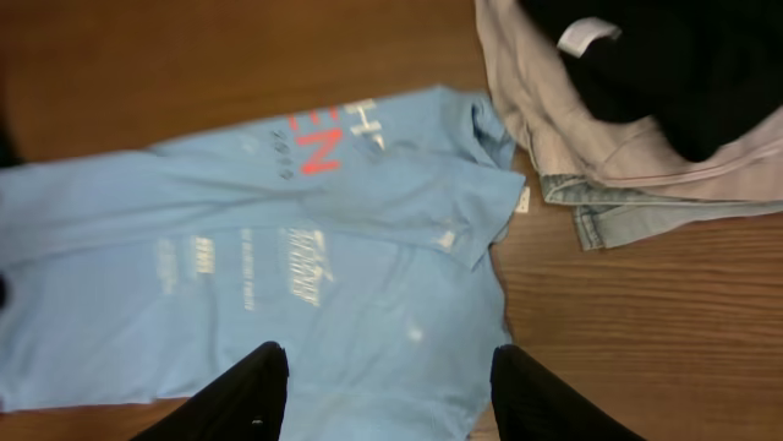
- quick one: does the blue T-shirt seen at (295, 230) move right or left to get to the white tag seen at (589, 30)?
= right
- depth check: moving the white tag to the blue T-shirt seen at (295, 230), does it go closer to the camera or farther from it?
= farther
- With the white tag as the fixed target, is the blue T-shirt seen at (295, 230) moved down or up in the image?
= up
